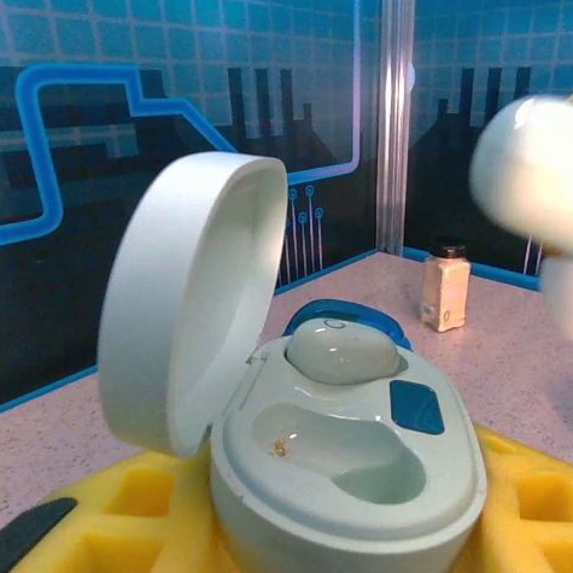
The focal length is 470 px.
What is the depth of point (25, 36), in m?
0.406
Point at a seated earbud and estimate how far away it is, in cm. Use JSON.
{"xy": [337, 352], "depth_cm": 8.1}
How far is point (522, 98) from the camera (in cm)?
67.8
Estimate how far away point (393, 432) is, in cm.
6.7
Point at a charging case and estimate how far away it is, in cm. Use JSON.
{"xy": [361, 477], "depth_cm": 6.5}
